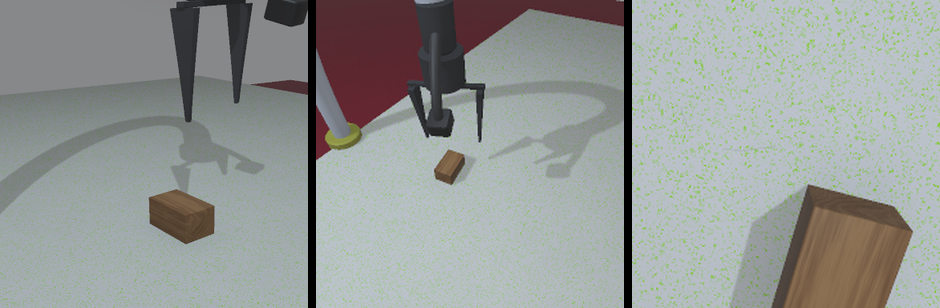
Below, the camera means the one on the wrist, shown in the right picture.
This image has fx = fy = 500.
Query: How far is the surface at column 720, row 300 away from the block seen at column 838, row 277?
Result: 7.4 cm
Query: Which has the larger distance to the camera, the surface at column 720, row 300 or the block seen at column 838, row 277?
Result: the surface at column 720, row 300
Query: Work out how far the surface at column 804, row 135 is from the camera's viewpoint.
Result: 24.2 cm
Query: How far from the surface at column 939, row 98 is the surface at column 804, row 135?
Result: 6.4 cm
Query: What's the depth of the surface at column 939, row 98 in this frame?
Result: 24.0 cm
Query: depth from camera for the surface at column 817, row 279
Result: 21.8 cm
